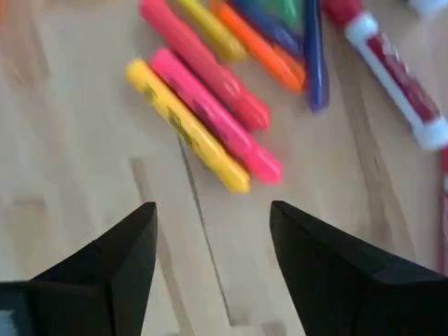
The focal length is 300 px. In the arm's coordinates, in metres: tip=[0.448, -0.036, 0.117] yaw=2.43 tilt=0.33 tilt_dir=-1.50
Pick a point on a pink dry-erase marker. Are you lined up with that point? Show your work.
Pink dry-erase marker: at (261, 162)
Going straight down, the gripper lands at: (241, 173)
Error right in the image ≈ 0.014 m
Error up in the image ≈ 0.008 m
Image right, in the arm's axes = (cos(yaw), sin(yaw)) = (cos(2.43), sin(2.43)) = (-0.757, 0.653)
Image up, in the arm's axes = (-sin(yaw), cos(yaw)) = (-0.653, -0.757)
Move = error right × image right + error up × image up = 0.014 × (-0.757, 0.653) + 0.008 × (-0.653, -0.757) = (-0.016, 0.003) m
Goal = tip + move = (0.448, -0.036) + (-0.016, 0.003) = (0.432, -0.033) m
Length of the move = √((-0.016)² + 0.003²) = 0.016 m
Lined up (within 0.02 m)? 0.016 < 0.02, so yes
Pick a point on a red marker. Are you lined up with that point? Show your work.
Red marker: at (433, 132)
Going straight down, the gripper lands at: (241, 173)
Error right in the image ≈ 0.116 m
Error up in the image ≈ 0.031 m
Image right, in the arm's axes = (cos(yaw), sin(yaw)) = (cos(2.43), sin(2.43)) = (-0.757, 0.653)
Image up, in the arm's axes = (-sin(yaw), cos(yaw)) = (-0.653, -0.757)
Move = error right × image right + error up × image up = 0.116 × (-0.757, 0.653) + 0.031 × (-0.653, -0.757) = (-0.108, 0.052) m
Goal = tip + move = (0.448, -0.036) + (-0.108, 0.052) = (0.340, 0.016) m
Length of the move = √((-0.108)² + 0.052²) = 0.120 m
Lined up (within 0.02 m)? 0.120 ≥ 0.02, so no
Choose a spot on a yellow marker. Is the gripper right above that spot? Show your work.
Yellow marker: at (143, 78)
Going straight down, the gripper lands at: (241, 173)
Error right in the image ≈ -0.070 m
Error up in the image ≈ 0.066 m
Image right, in the arm's axes = (cos(yaw), sin(yaw)) = (cos(2.43), sin(2.43)) = (-0.757, 0.653)
Image up, in the arm's axes = (-sin(yaw), cos(yaw)) = (-0.653, -0.757)
Move = error right × image right + error up × image up = -0.070 × (-0.757, 0.653) + 0.066 × (-0.653, -0.757) = (0.010, -0.096) m
Goal = tip + move = (0.448, -0.036) + (0.010, -0.096) = (0.458, -0.132) m
Length of the move = √(0.010² + (-0.096)²) = 0.097 m
Lined up (within 0.02 m)? 0.097 ≥ 0.02, so no
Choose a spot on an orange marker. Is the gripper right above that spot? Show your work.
Orange marker: at (284, 66)
Going straight down, the gripper lands at: (241, 173)
Error right in the image ≈ 0.026 m
Error up in the image ≈ 0.073 m
Image right, in the arm's axes = (cos(yaw), sin(yaw)) = (cos(2.43), sin(2.43)) = (-0.757, 0.653)
Image up, in the arm's axes = (-sin(yaw), cos(yaw)) = (-0.653, -0.757)
Move = error right × image right + error up × image up = 0.026 × (-0.757, 0.653) + 0.073 × (-0.653, -0.757) = (-0.067, -0.038) m
Goal = tip + move = (0.448, -0.036) + (-0.067, -0.038) = (0.381, -0.074) m
Length of the move = √((-0.067)² + (-0.038)²) = 0.077 m
Lined up (within 0.02 m)? 0.077 ≥ 0.02, so no
